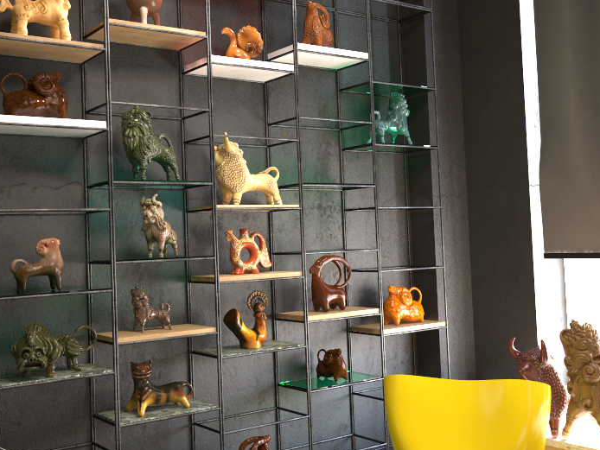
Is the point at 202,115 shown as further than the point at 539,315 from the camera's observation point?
No

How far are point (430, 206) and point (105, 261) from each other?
1897mm

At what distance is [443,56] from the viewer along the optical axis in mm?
4552

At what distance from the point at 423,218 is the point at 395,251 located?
0.84ft

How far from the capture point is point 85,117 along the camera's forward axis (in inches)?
133

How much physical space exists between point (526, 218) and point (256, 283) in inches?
61.6

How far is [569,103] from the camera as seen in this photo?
4.07 meters

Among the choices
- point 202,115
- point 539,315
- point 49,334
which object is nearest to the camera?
point 49,334

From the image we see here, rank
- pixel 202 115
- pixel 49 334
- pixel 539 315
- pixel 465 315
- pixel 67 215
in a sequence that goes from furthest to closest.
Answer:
pixel 465 315
pixel 539 315
pixel 202 115
pixel 67 215
pixel 49 334

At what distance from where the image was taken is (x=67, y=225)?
3.30m

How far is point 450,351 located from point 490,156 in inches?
45.2

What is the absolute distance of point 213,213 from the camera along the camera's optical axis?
3443 millimetres

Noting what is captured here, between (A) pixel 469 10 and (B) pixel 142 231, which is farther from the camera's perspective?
(A) pixel 469 10

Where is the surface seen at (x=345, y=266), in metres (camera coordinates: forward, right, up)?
(4.25, 0.25, -0.23)

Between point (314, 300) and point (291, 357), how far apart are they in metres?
0.34

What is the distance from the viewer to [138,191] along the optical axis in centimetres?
352

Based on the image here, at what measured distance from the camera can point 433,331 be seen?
14.6 ft

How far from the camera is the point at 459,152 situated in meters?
4.60

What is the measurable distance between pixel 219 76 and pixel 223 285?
1.04 meters

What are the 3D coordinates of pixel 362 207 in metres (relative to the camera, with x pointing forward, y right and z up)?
(4.36, 0.35, 0.10)

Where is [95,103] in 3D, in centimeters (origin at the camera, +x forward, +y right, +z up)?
(340, -92, 55)

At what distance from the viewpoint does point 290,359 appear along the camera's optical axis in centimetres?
401
